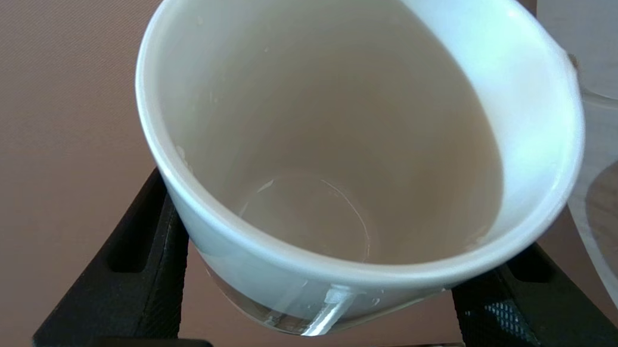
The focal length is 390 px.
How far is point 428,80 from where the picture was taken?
0.127 metres

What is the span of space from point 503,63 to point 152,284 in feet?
0.334

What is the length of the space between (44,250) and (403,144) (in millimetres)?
375

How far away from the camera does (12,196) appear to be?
13.46 inches

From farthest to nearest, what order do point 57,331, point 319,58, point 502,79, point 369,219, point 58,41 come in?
point 58,41
point 369,219
point 319,58
point 502,79
point 57,331

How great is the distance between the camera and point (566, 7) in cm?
31.3

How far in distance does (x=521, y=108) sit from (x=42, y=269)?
43.0cm

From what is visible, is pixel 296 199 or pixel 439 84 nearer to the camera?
pixel 439 84

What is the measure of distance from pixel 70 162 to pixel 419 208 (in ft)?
1.068

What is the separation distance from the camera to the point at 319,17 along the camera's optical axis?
0.407 ft

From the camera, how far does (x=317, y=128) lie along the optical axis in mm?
159

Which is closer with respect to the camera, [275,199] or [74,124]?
[275,199]

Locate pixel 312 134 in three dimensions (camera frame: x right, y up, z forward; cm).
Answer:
(0.1, 1.6, 16.2)

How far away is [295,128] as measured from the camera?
15.9 cm

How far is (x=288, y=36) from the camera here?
0.126 m

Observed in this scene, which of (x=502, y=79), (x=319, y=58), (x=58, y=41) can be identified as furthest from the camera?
(x=58, y=41)

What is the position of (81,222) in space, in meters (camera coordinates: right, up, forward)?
(-0.221, -0.047, 0.361)

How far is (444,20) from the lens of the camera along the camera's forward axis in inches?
4.56

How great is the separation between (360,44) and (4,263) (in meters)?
0.409

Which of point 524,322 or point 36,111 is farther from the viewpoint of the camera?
point 36,111

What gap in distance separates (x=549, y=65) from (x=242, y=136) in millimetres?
97

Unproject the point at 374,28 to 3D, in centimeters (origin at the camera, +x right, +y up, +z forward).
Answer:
(2.0, 4.6, 12.7)

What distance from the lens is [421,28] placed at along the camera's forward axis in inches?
4.77
